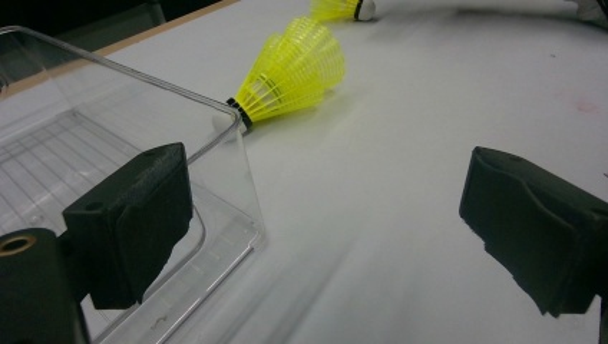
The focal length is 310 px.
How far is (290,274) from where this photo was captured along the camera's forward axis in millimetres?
157

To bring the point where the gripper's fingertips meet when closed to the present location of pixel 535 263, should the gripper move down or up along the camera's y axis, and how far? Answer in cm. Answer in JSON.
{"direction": "down", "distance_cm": 1.8}

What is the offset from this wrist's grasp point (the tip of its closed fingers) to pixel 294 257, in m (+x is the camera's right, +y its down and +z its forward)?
(-0.015, 0.043, 0.052)

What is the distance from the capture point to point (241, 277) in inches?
6.20

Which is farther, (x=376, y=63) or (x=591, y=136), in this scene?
(x=376, y=63)

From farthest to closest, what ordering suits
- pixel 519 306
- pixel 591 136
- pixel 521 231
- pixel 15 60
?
1. pixel 15 60
2. pixel 591 136
3. pixel 519 306
4. pixel 521 231

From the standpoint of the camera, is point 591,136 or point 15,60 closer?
point 591,136

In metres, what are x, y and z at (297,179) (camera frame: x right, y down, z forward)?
(-0.004, 0.005, 0.206)

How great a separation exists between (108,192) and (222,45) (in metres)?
0.370

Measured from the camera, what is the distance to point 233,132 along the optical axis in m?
0.114

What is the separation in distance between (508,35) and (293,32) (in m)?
0.261

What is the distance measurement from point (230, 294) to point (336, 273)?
53mm

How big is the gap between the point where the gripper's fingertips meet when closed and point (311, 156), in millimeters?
111

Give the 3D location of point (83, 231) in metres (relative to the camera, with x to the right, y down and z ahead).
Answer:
(-0.044, 0.012, 0.061)

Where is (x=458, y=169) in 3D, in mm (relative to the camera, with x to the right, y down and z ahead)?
(100, -2, 201)

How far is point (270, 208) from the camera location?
0.621 feet

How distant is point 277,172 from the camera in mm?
212

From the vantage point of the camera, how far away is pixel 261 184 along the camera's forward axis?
206 mm

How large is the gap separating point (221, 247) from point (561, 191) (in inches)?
5.88

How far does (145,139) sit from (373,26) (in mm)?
315

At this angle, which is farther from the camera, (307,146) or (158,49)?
(158,49)

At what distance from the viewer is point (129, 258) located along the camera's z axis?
0.066 m

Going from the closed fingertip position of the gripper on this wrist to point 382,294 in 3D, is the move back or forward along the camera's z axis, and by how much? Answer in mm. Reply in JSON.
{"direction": "forward", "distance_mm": 34}

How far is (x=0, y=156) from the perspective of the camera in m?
0.250

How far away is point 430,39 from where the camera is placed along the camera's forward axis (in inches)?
13.98

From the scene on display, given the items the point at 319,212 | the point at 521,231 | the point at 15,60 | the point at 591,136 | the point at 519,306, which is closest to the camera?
the point at 521,231

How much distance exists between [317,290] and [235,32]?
1.244ft
